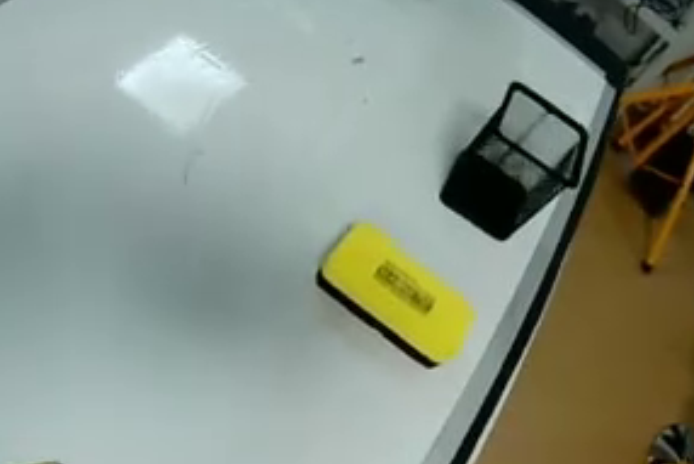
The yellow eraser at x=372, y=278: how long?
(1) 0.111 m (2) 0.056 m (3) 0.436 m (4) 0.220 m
1
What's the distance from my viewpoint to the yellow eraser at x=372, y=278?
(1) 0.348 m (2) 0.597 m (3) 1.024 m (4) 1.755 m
1
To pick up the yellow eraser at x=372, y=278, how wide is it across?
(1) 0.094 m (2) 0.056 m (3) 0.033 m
2
